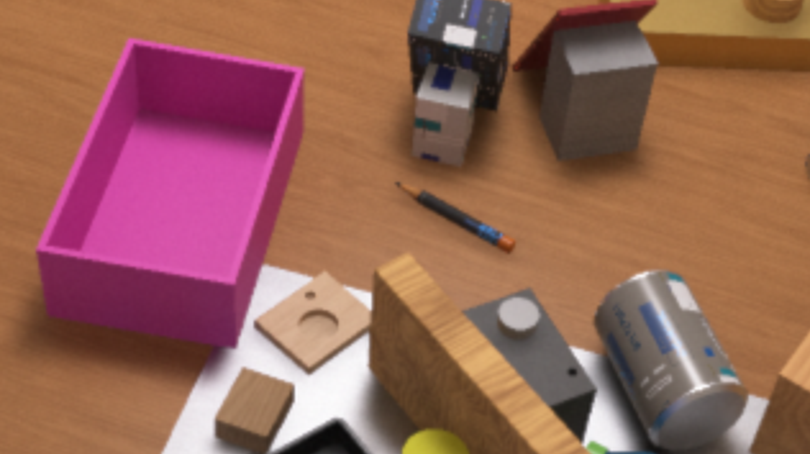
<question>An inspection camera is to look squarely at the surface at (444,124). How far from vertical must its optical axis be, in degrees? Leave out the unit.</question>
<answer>90</answer>
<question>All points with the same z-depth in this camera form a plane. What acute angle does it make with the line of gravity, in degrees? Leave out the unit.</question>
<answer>48</answer>
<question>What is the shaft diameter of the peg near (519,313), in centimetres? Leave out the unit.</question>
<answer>2.8</answer>
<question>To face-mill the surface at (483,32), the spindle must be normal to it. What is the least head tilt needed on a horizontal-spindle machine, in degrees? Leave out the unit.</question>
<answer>65</answer>
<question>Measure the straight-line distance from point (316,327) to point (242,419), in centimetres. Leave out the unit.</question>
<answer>10.9</answer>
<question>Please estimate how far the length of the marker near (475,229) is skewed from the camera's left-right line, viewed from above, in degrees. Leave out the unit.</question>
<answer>35</answer>
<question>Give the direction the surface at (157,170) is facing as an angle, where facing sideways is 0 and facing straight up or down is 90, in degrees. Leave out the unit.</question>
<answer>90</answer>
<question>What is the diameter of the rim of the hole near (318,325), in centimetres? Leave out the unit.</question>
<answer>2.9</answer>
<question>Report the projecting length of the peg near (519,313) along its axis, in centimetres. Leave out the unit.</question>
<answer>1.1</answer>
